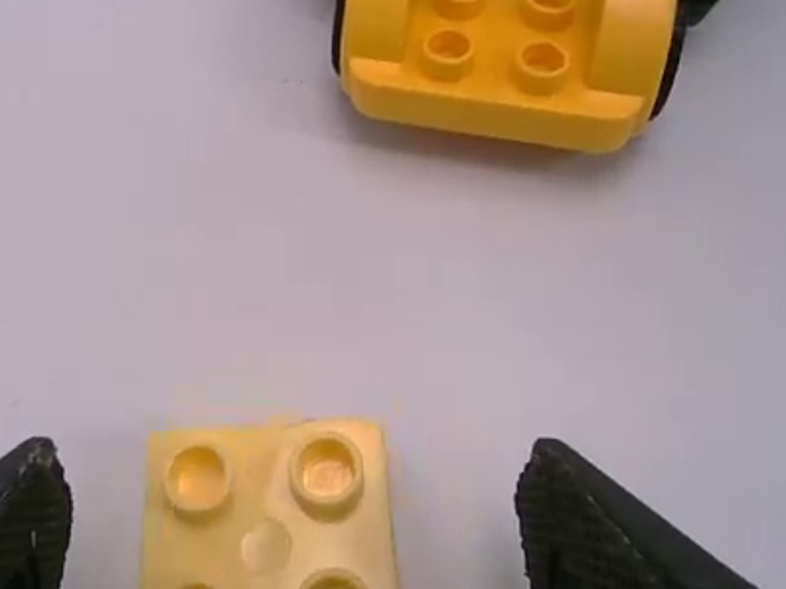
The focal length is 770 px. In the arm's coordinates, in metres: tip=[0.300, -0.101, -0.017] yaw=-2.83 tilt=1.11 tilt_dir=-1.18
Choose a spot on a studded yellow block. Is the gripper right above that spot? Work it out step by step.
Studded yellow block: pixel (265, 530)
Spot straight below the gripper: (289, 481)
Error right in the image ≈ -0.003 m
Error up in the image ≈ -0.006 m
Image right, in the arm's axes = (cos(yaw), sin(yaw)) = (cos(-2.83), sin(-2.83)) = (-0.952, -0.307)
Image up, in the arm's axes = (-sin(yaw), cos(yaw)) = (0.307, -0.952)
Move = error right * image right + error up * image up = -0.003 * (-0.952, -0.307) + (-0.006) * (0.307, -0.952) = (0.001, 0.007) m
Target = tip + move = (0.300, -0.101) + (0.001, 0.007) = (0.301, -0.094) m
Distance to move = sqrt(0.001^2 + 0.007^2) = 0.007 m
Lined up (within 0.02 m)? 0.007 < 0.02, so yes
